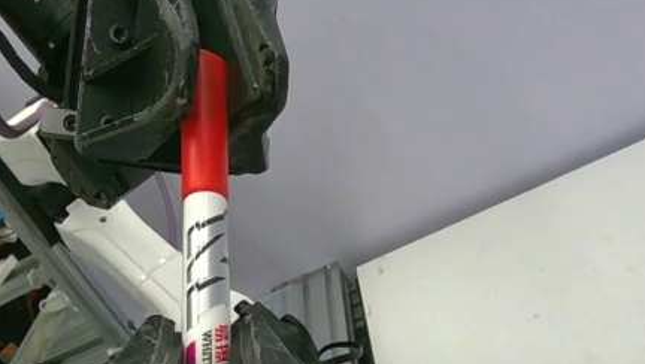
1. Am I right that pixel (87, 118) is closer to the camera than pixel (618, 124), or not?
Yes
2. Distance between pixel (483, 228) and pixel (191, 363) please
649 millimetres
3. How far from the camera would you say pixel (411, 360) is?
606 millimetres
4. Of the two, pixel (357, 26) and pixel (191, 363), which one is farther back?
Pixel (357, 26)
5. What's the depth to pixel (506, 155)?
768 millimetres
